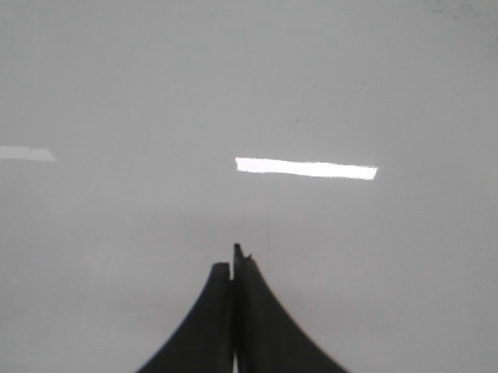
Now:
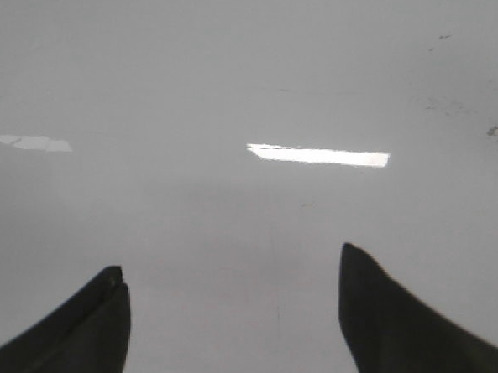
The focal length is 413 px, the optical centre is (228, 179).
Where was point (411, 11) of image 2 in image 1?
out of view
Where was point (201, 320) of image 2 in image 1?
[180, 254]
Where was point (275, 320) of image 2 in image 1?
[266, 252]
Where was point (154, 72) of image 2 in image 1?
out of view
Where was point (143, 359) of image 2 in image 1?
[113, 300]
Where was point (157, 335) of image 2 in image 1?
[130, 272]
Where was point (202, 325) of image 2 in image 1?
[182, 259]
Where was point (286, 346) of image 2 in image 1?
[278, 281]
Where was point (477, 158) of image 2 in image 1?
[489, 65]
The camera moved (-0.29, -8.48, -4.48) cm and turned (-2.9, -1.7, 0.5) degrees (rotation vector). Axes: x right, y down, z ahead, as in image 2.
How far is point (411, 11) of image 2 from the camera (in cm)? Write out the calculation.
In image 1: out of view, so can't triangulate
Estimated depth ≈ 34.7 cm
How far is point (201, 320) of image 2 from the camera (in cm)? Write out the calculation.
In image 1: (180, 254)
Lens distortion: small
With the camera's turn undone = (180, 254) rotated by (2.9, 1.7, -0.5) degrees = (193, 233)
Disparity in y = 233 − 320 = -87 px
Pixels from centre = 233 − 179 = 54 px
Depth = (focal length × move down − pixels from centre × move ahead) / disparity = (413 × (-8.48) − 54 × (-4.48)) / (-87) = (-3502.24 − (-241.92)) / (-87) = -3260.32 / (-87) = 37.5 cm
